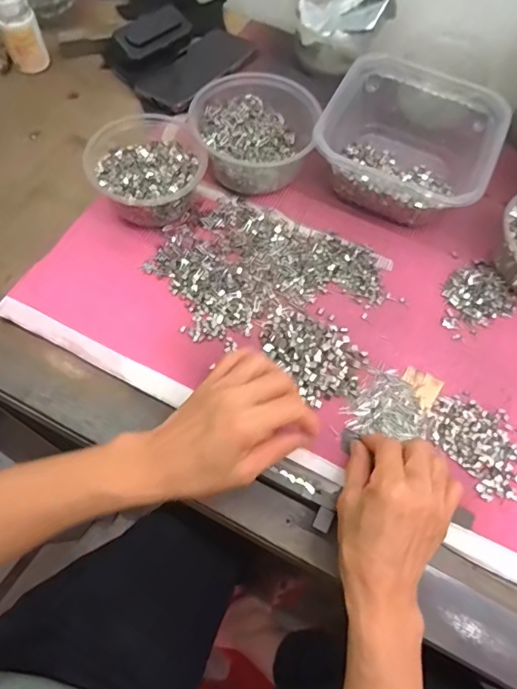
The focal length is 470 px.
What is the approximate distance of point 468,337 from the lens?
1.503 feet

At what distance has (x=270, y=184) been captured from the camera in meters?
0.510

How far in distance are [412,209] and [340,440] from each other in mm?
245

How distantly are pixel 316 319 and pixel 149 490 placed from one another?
22.5cm

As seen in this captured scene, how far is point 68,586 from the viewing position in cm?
52.2

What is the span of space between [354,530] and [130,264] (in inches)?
12.49

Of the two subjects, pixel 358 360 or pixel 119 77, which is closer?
pixel 358 360

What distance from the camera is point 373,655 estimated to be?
0.303m

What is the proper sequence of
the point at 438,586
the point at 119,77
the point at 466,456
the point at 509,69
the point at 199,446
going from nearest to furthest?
the point at 199,446
the point at 438,586
the point at 466,456
the point at 509,69
the point at 119,77

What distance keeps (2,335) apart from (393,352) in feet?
1.211

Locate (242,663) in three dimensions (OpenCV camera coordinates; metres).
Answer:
(-0.027, 0.527, 0.777)

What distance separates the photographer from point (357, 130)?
0.550 metres

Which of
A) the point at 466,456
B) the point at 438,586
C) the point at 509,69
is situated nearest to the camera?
the point at 438,586

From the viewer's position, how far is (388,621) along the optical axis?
1.013ft

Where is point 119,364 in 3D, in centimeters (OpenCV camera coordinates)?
(-12.8, 1.8, 43.2)

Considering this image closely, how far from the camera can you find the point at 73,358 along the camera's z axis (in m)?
0.436

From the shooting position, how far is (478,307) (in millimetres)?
466

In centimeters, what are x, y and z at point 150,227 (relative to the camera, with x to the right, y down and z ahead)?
(-11.2, -12.1, 48.8)

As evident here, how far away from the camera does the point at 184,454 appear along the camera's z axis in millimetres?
318

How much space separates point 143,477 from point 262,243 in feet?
0.884

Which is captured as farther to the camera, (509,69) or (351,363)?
(509,69)

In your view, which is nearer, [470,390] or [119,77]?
[470,390]

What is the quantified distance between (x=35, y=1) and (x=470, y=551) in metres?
0.785
